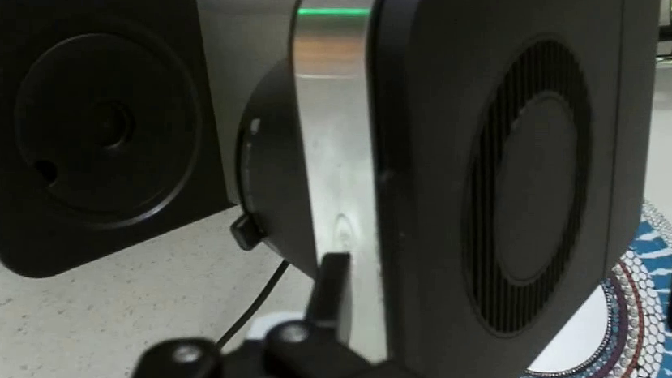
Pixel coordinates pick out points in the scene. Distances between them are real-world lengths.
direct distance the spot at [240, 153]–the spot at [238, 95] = 20.1 centimetres
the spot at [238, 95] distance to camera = 45.0 centimetres
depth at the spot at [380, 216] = 16.5 centimetres
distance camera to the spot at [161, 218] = 45.4 centimetres
